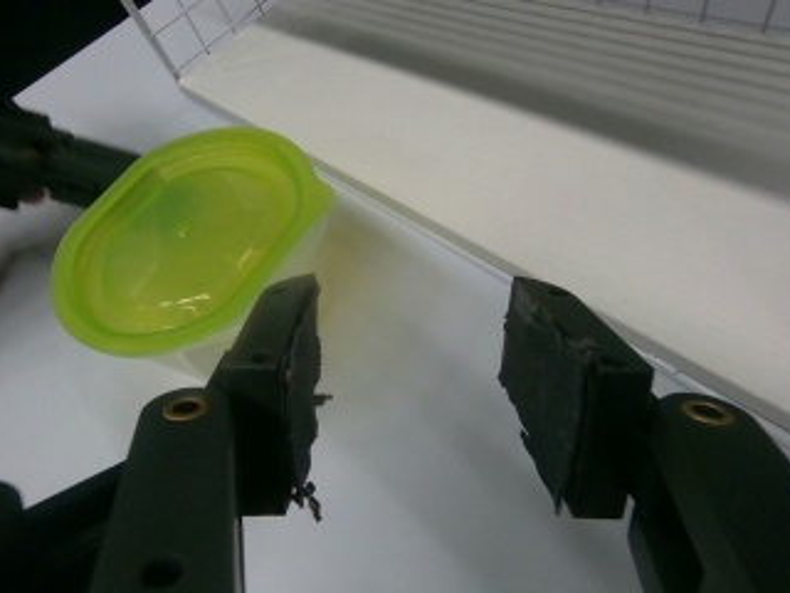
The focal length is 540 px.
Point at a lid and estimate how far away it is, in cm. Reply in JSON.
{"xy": [174, 253], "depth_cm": 20.1}
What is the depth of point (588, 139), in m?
0.225
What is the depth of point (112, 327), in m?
0.188
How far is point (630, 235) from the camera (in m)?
0.194
